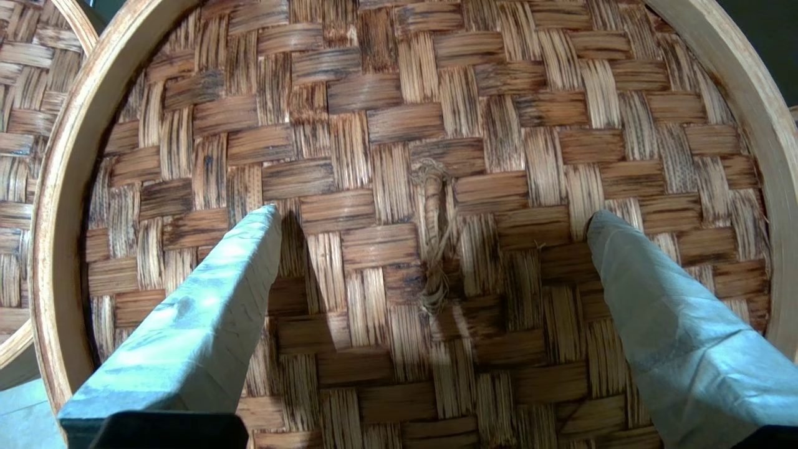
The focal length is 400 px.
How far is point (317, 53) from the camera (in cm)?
15.5
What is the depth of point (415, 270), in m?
0.145
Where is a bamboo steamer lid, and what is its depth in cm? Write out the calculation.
Location: (439, 125)
Opposite edges: (84, 223), (766, 223)
Apparent span = 766 - 84 = 682 px
Real span ≈ 26.2 cm
Depth = focal length × real span / apparent span = 400 × 26.2 / 682 = 15.4 cm
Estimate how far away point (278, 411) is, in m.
0.147
